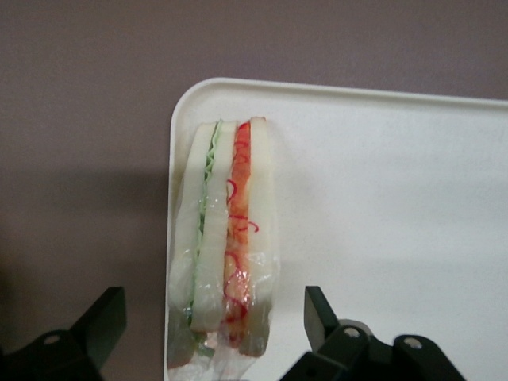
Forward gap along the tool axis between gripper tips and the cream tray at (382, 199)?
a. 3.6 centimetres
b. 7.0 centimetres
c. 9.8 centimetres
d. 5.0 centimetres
b. 7.0 centimetres

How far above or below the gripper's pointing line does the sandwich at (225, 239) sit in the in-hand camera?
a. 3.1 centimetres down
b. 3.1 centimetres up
b. 3.1 centimetres up

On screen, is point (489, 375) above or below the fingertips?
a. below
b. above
a. below

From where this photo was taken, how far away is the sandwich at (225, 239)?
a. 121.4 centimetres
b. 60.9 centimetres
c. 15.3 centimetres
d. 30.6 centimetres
c. 15.3 centimetres

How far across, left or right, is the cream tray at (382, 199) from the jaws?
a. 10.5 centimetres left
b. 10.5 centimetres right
b. 10.5 centimetres right

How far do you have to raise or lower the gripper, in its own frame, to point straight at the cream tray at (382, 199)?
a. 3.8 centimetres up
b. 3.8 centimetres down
a. 3.8 centimetres up

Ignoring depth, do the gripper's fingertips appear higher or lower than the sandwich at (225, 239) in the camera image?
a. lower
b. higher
a. lower

